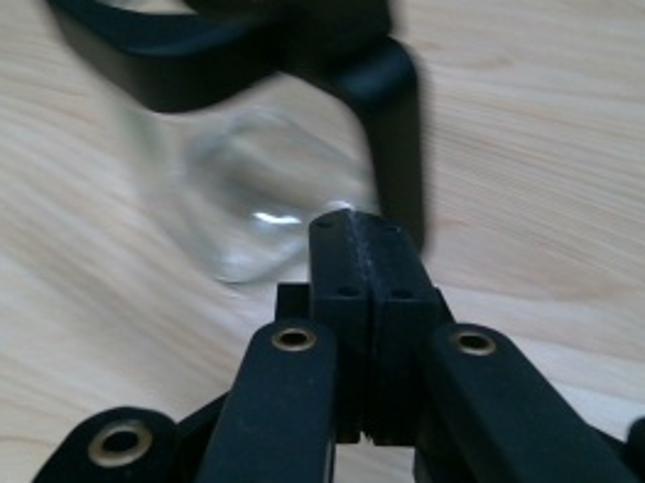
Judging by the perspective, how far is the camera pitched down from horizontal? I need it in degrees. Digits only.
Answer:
51
